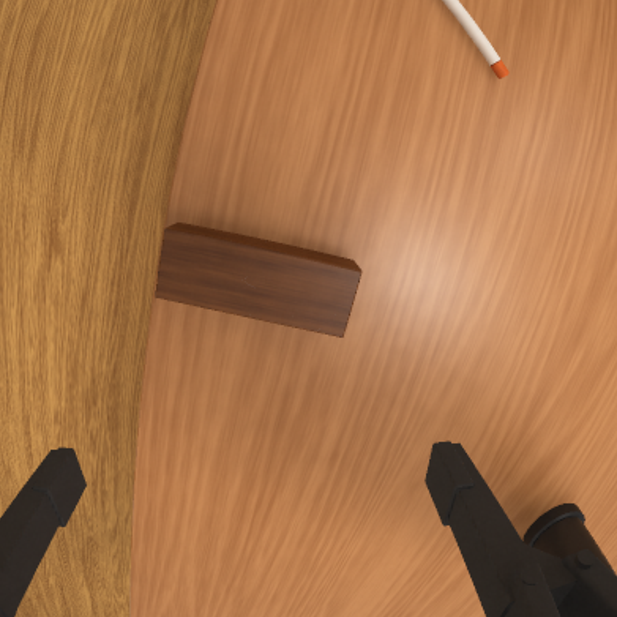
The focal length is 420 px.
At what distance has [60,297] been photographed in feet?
3.37

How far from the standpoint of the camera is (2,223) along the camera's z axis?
37.25 inches

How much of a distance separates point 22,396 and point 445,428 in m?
1.31

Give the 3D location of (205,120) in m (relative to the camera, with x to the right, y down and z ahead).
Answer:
(-0.073, -0.139, 0.280)

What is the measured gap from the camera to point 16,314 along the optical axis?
1034 millimetres

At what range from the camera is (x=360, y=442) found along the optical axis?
0.37 meters

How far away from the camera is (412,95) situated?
281mm

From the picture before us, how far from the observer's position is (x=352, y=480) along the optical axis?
1.273 ft

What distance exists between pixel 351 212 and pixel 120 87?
88.7cm

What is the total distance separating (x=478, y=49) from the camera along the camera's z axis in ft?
0.89

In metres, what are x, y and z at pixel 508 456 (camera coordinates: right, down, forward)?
(0.217, 0.155, 0.392)

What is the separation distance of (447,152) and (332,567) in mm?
455

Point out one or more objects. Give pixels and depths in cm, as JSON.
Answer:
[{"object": "block", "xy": [258, 278], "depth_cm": 28.0}, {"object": "pen", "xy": [458, 13], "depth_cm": 25.2}]

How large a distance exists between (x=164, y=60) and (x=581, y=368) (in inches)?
40.77

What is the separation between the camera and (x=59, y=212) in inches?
37.54
